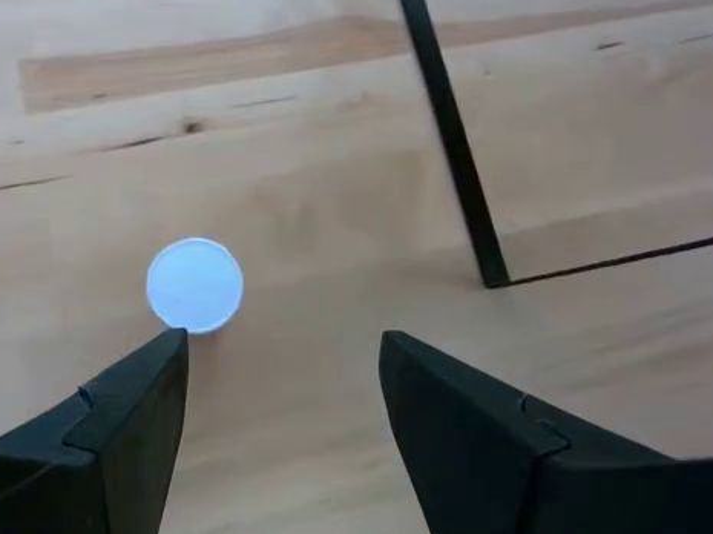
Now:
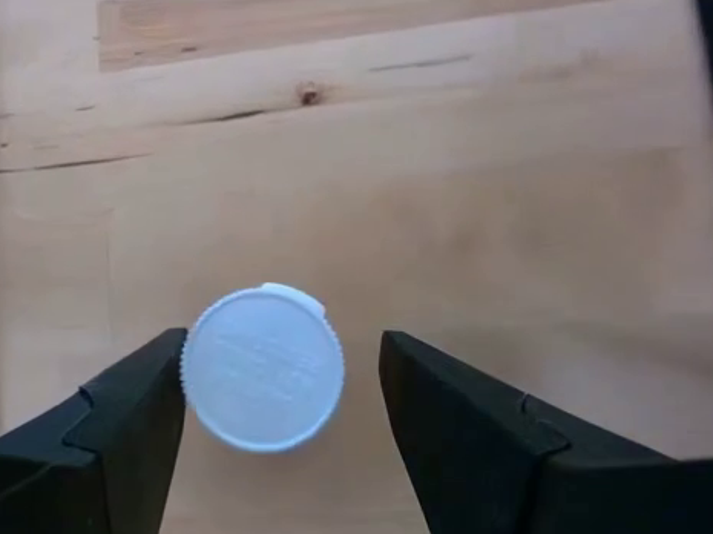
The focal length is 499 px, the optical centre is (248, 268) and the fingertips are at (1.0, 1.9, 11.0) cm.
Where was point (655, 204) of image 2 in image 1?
[412, 185]
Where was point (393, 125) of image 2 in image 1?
[251, 144]
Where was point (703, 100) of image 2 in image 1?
[429, 119]
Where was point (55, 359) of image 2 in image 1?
[17, 346]
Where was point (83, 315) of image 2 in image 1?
[35, 306]
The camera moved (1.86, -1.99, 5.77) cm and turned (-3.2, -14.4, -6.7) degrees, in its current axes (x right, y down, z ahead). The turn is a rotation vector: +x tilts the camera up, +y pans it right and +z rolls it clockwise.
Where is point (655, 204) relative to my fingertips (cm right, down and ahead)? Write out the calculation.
Same point in image 1: (412, 185)
Lens distortion: small
Corrected for the turn = (412, 185) rotated by (3.2, 14.4, 6.7) degrees = (582, 174)
Shift in x = 582 - 655 = -73 px
Pixels from centre = 582 - 248 = 334 px
Depth = (focal length * move right - pixels from centre * move ahead) / shift = (499 * 1.86 - 334 * 5.77) / (-73) = (928.14 - 1927.18) / (-73) = -999.04 / (-73) = 13.7 cm
Right of the camera ~ 11.4 cm
Down from the camera ~ -1.8 cm
Offset = (right, down, depth) - fingertips = (11.4, -1.8, 13.7) - (1.0, 1.9, 11.0) = (10.4, -3.7, 2.7) cm
Would the fingertips close on that exact spot? no
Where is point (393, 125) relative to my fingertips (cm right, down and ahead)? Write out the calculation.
Same point in image 1: (251, 144)
Lens distortion: small
Corrected for the turn = (251, 144) rotated by (3.2, 14.4, 6.7) degrees = (397, 117)
Shift in y = 117 - 125 = -8 px, too small to triangulate
Depth by eye ~ 15.2 cm
Right of the camera = (x - centre x) * depth / focal length = (393 - 248) * 15.2 / 499 = 4.4 cm
Down from the camera = (y - centre y) * depth / focal length = (125 - 268) * 15.2 / 499 = -4.4 cm
Offset = (right, down, depth) - fingertips = (4.4, -4.4, 15.2) - (1.0, 1.9, 11.0) = (3.4, -6.3, 4.2) cm
Would the fingertips close on that exact spot? no
